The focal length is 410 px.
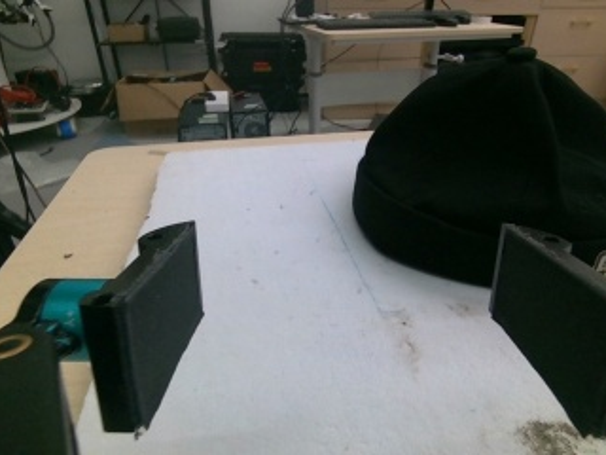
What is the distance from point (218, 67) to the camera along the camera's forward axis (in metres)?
2.75

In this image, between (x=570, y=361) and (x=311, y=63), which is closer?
(x=570, y=361)

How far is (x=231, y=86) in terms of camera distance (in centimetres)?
269.5

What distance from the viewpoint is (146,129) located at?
7.842 feet

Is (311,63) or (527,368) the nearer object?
(527,368)

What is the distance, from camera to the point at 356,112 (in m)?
2.67

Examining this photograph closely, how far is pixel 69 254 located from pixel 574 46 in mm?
3153

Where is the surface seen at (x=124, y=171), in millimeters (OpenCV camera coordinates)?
(-181, -57, 417)

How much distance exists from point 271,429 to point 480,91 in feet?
0.71

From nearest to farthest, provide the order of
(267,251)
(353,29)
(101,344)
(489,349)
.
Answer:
(101,344) < (489,349) < (267,251) < (353,29)

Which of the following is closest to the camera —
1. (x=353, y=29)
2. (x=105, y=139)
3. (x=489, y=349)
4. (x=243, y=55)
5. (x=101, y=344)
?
(x=101, y=344)

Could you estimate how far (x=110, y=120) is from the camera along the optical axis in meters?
2.66

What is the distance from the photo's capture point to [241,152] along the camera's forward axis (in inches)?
16.11

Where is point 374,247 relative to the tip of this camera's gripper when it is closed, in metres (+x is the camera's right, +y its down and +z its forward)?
(0.035, 0.005, 0.151)

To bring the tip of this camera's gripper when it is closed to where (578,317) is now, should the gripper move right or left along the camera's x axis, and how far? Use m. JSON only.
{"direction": "right", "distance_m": 0.040}

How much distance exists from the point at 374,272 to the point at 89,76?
10.352ft

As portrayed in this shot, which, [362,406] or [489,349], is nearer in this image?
[362,406]

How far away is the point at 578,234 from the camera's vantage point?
0.20 metres

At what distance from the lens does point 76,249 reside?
0.973 ft

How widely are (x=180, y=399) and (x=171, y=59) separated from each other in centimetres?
308.6

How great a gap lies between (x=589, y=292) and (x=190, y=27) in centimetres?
297.7

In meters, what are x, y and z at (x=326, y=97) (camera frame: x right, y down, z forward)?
(0.106, -0.585, 1.854)

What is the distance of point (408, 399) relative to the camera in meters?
0.17

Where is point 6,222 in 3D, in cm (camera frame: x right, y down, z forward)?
(-74.0, -1.2, 102.5)

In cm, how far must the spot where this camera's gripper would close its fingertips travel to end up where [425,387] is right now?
9.5

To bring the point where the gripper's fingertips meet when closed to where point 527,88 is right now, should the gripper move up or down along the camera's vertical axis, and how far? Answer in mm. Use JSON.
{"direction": "up", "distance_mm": 85}

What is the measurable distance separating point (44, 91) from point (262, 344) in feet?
9.56
